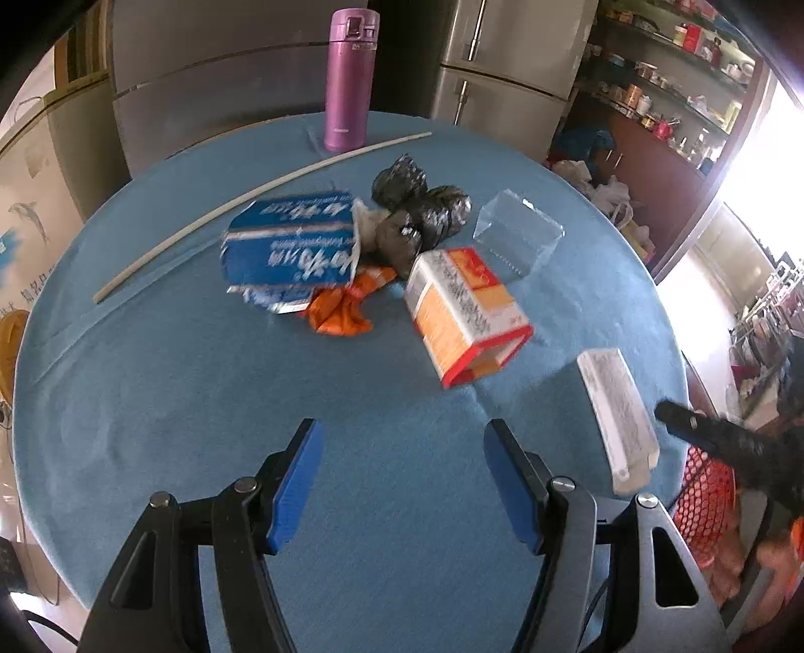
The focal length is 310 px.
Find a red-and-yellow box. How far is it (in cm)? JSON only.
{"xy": [473, 327], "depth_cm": 17.7}
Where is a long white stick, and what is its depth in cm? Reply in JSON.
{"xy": [258, 191], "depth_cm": 30.0}
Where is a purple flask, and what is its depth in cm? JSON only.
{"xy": [347, 137], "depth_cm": 36.7}
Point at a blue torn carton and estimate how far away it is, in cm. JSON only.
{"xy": [300, 241], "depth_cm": 17.7}
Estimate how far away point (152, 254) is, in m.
0.233
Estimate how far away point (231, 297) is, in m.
0.221
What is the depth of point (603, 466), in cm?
18.5
